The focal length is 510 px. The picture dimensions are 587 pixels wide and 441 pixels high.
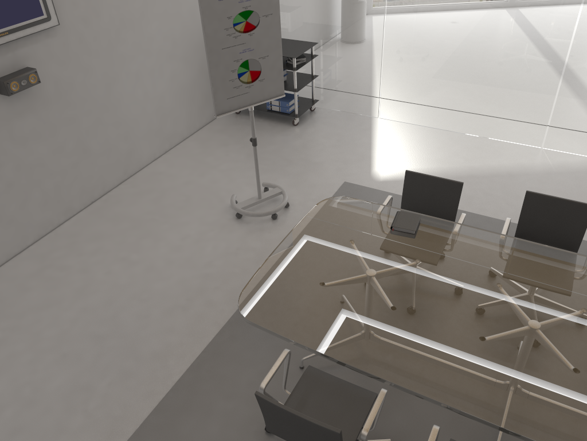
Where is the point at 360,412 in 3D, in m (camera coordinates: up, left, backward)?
(-0.98, -0.34, -2.60)

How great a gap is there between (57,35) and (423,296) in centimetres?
362

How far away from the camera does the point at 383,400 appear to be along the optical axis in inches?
97.4

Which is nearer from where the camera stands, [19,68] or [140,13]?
[19,68]

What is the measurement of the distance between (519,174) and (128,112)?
3.99m

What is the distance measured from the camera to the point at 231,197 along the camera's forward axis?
481 cm

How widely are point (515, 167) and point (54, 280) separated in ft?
14.7

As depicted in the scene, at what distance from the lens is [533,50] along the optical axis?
504 cm

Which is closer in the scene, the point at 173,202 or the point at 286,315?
the point at 286,315

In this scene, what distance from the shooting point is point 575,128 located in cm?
524

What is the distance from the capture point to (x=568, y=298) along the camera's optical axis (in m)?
2.76

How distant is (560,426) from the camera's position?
2175 millimetres

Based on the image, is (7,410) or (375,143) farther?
(375,143)

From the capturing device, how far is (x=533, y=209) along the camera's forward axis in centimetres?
349

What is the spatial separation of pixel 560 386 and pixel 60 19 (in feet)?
14.5

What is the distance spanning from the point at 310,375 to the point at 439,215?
1647mm

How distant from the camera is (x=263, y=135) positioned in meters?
6.04

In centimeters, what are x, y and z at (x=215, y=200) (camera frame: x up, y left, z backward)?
(20, 77, -498)

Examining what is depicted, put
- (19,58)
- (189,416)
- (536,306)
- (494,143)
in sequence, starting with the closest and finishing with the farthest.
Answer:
(536,306) < (189,416) < (19,58) < (494,143)

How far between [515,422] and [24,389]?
293 centimetres

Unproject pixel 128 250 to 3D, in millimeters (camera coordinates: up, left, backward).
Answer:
(-261, 1435, -4410)

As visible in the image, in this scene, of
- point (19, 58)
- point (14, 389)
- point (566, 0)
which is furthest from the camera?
point (566, 0)

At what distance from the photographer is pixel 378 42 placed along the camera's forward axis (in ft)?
18.9
